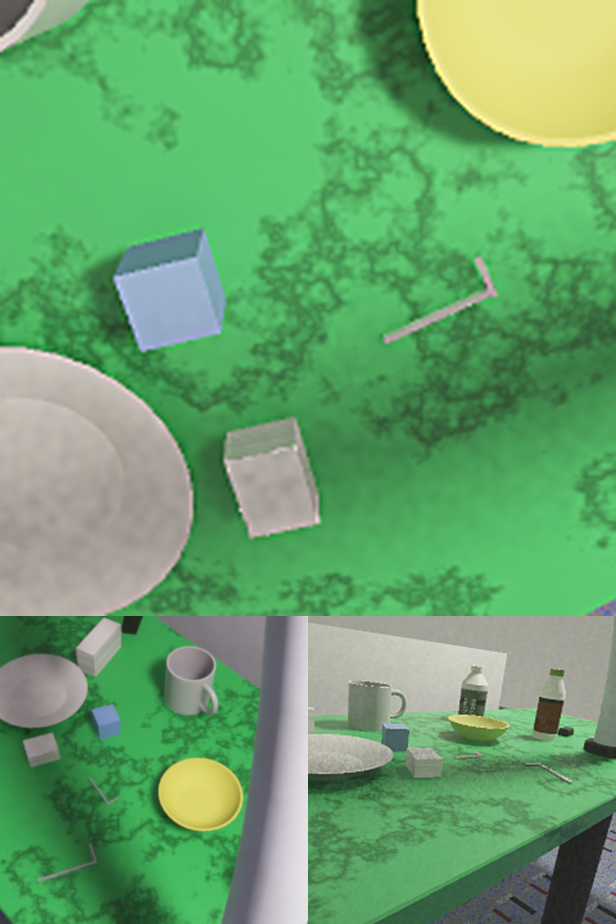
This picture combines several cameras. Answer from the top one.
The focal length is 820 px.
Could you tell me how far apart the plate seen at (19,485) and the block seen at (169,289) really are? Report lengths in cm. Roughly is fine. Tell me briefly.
Somewhere around 15 cm.

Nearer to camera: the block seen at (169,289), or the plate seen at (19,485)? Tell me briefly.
Should be the block.

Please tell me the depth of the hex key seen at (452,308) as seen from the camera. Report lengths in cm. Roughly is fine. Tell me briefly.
The hex key seen at (452,308) sits about 37 cm away.

